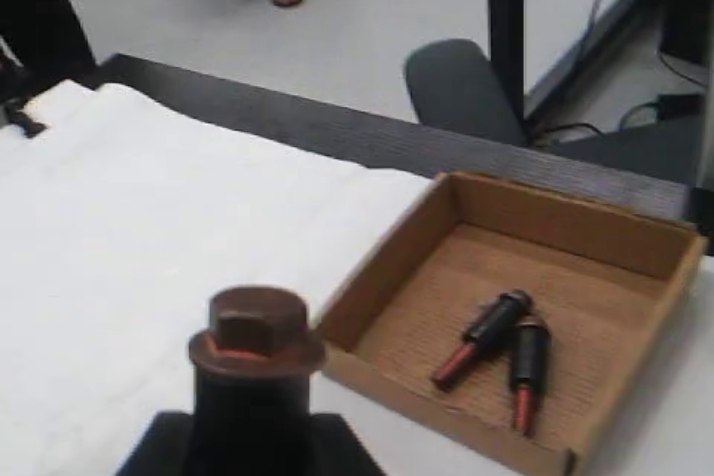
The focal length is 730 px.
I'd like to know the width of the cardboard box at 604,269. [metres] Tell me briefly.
The cardboard box at 604,269: about 0.156 m.

